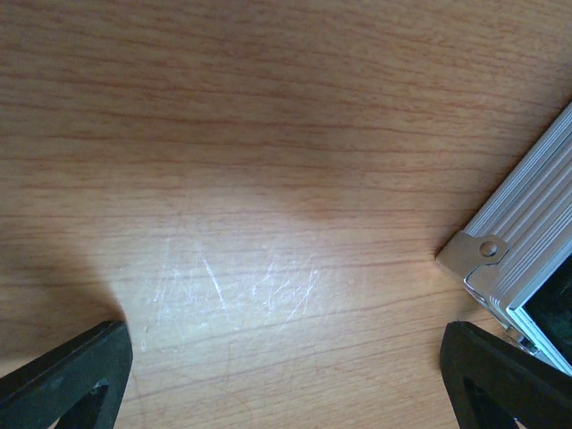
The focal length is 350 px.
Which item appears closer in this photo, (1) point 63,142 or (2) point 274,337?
(1) point 63,142

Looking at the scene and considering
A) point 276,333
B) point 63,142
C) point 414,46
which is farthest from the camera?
point 276,333

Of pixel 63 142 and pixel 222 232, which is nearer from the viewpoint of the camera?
pixel 63 142

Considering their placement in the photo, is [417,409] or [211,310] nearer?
[211,310]

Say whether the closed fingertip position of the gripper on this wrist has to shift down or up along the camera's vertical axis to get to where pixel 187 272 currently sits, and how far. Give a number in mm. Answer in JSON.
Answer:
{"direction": "up", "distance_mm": 19}

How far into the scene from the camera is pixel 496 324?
17.3 cm

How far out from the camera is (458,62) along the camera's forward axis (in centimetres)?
10.4

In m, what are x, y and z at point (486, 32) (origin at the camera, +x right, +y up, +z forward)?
(0.061, 0.055, 0.103)

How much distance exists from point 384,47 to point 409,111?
2.1 cm

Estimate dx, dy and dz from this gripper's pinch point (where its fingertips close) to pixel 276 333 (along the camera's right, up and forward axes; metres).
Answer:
(-0.003, -0.006, 0.025)

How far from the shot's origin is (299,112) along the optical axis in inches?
3.62

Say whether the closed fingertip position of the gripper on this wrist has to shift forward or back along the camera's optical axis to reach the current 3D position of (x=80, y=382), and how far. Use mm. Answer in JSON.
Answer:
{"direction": "back", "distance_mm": 22}

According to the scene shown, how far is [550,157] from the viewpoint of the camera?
0.391ft

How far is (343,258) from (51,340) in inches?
3.45

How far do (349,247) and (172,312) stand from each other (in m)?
0.059

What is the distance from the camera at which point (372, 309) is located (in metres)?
0.134

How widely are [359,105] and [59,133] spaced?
74 millimetres

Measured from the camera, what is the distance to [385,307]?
0.136 metres

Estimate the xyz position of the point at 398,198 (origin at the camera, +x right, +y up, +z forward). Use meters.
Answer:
(0.038, 0.006, 0.116)

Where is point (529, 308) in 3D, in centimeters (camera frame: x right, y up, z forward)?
(8.2, -3.1, 11.4)

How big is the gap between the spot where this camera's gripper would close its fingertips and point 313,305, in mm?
28

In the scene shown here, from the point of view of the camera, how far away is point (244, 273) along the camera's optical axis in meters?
0.105

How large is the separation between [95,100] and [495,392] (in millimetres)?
104

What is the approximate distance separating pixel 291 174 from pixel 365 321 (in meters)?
0.070

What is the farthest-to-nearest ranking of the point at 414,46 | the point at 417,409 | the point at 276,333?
the point at 417,409 → the point at 276,333 → the point at 414,46

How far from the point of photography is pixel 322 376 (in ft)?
0.455

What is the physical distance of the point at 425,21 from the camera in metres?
0.095
